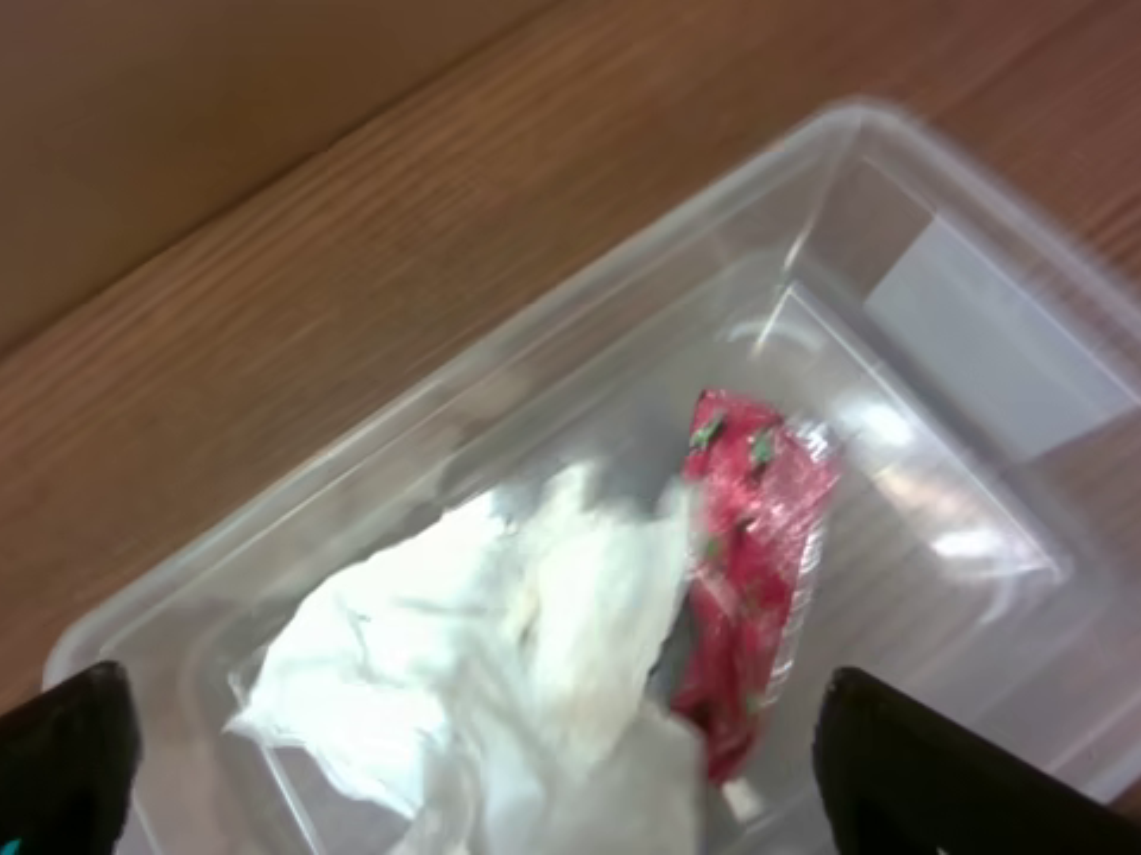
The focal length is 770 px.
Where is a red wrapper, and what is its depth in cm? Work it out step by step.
Position in the image: (752, 559)
Endpoints: (704, 731), (772, 410)
Apparent size = sqrt((772 - 704)^2 + (731 - 410)^2) = 328 px
Real size: about 12.3 cm
Depth = focal length * real size / apparent size = 770 * 12.3 / 328 = 28.9 cm
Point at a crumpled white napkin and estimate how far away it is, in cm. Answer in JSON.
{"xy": [505, 642], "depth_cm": 29.1}
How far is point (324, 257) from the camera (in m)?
0.38
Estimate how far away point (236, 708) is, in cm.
30.2
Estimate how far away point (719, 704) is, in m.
0.28
